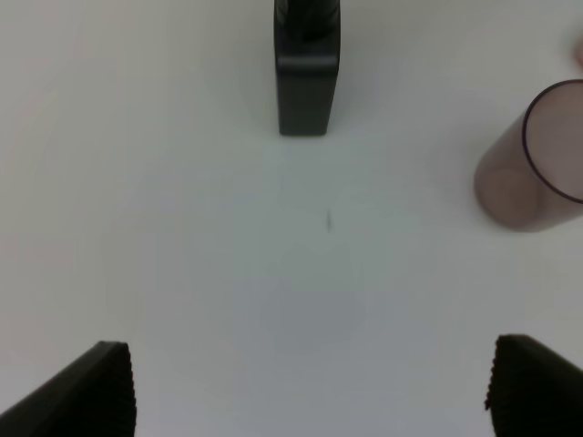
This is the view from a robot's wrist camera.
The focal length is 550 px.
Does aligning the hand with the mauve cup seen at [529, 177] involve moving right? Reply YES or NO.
YES
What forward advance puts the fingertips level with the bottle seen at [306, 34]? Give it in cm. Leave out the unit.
19.5
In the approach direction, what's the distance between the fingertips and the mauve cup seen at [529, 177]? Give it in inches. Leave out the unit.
6.8
